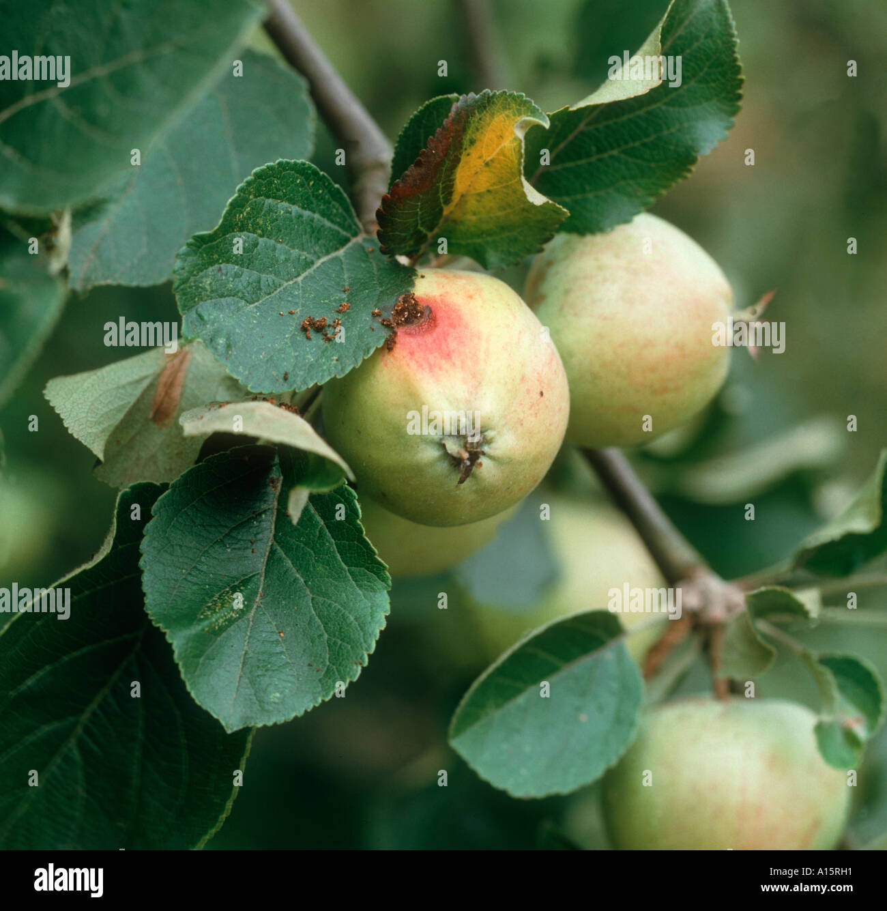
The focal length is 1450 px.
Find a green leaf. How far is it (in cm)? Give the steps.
Location: (261, 589)
Opposite edges: (212, 457), (308, 709)
Span in the image = √((308 - 212)² + (709 - 457)²) = 270 px
Real span ≈ 6.0 cm
Distance from the camera = focal length · real span / span in the image = 1450 · 6.0 / 270 = 32.2 cm
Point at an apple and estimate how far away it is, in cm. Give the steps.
Location: (452, 404)
Opposite edges: (394, 511), (512, 291)
Span in the image = √((512 - 394)² + (511 - 291)²) = 250 px
Real span ≈ 5.4 cm
Distance from the camera = focal length · real span / span in the image = 1450 · 5.4 / 250 = 31.3 cm
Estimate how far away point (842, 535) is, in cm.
41.9
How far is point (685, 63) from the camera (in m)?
0.348
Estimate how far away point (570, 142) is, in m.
0.357
